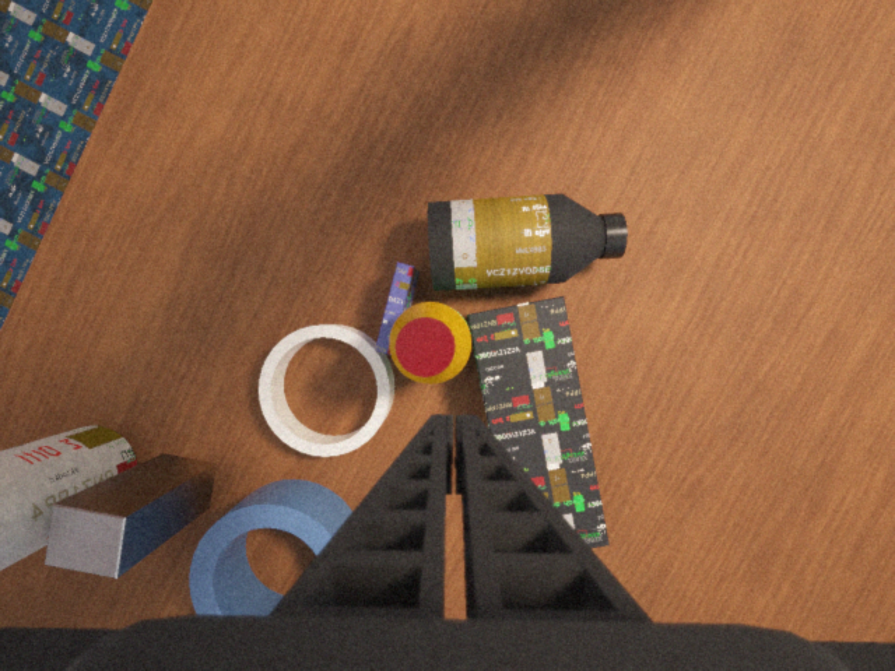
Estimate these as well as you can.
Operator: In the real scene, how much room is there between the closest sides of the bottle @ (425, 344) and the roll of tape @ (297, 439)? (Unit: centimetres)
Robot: 1.7
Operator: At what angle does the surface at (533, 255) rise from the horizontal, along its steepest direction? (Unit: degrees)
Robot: 26
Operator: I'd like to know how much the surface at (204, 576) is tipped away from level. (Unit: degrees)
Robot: 1
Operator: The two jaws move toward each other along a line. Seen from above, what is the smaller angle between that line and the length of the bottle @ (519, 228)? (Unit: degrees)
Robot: 4
